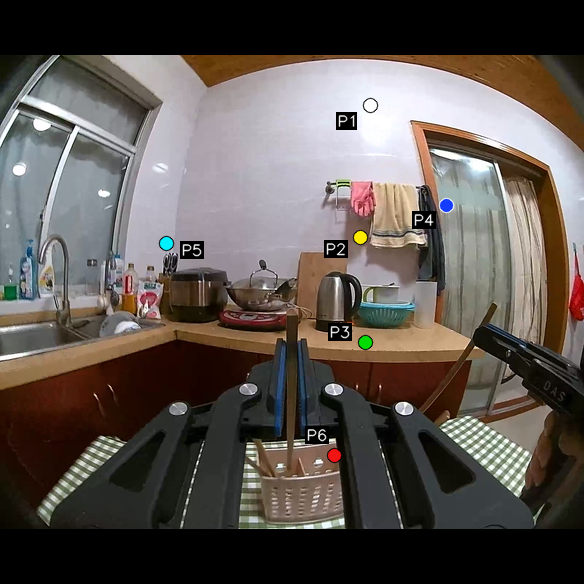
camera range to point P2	1160 mm
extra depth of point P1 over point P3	404 mm
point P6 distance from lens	272 mm
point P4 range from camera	1229 mm
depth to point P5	1385 mm
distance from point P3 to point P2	668 mm
